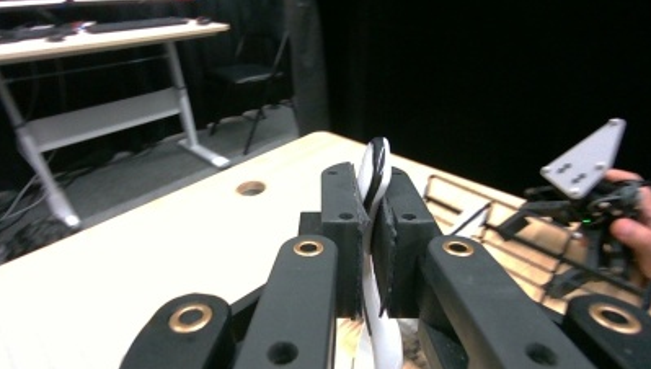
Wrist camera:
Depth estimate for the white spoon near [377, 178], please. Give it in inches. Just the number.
3.9
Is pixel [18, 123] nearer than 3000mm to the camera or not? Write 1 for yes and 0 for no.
1
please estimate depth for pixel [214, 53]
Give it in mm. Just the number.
2333
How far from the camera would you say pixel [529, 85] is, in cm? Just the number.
99.7
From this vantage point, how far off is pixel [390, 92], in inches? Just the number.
55.1
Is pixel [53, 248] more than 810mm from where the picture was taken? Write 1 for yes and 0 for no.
0
